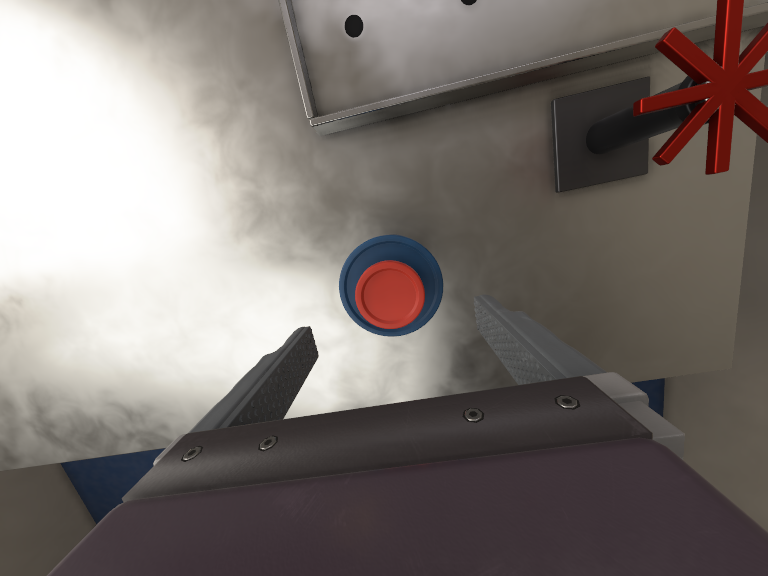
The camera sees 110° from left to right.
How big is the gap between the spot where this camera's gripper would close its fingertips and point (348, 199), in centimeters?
21.5

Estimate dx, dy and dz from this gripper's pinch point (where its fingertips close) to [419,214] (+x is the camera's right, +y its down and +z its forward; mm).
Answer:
(39, -120, 157)

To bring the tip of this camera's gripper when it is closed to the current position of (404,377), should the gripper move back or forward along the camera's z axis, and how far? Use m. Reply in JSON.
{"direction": "forward", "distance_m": 0.214}

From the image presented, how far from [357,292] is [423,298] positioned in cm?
5.3

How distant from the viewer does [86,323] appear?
402mm

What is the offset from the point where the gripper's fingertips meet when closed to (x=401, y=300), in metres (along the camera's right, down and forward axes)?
(0.008, -0.017, 0.034)

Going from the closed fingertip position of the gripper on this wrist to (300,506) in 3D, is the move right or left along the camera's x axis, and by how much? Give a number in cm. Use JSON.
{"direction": "left", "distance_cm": 2.1}

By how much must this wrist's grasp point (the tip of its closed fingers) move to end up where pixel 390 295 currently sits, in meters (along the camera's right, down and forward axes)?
(-0.001, -0.021, 0.034)

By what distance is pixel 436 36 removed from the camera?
28.2cm

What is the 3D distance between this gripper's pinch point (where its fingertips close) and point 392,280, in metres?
0.04

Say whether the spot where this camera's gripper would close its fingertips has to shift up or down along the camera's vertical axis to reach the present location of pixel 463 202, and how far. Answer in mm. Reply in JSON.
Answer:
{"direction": "up", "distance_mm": 133}

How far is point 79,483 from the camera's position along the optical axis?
5.142ft

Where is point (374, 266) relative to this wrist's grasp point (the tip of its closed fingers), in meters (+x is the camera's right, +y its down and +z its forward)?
(-0.014, -0.044, 0.027)

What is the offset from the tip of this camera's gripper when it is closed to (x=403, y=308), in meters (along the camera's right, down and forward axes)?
(0.010, -0.010, 0.036)

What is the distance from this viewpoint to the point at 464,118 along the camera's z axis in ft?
1.02

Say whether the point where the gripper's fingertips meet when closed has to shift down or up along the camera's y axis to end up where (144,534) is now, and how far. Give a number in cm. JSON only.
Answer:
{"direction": "down", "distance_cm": 1.8}

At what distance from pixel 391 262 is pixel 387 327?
54 mm

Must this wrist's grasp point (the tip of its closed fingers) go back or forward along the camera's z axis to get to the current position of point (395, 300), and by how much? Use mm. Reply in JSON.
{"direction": "forward", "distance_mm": 35}

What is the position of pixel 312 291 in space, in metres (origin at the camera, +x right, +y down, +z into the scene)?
(-0.099, 0.005, 0.372)

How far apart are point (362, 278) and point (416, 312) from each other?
0.169 feet
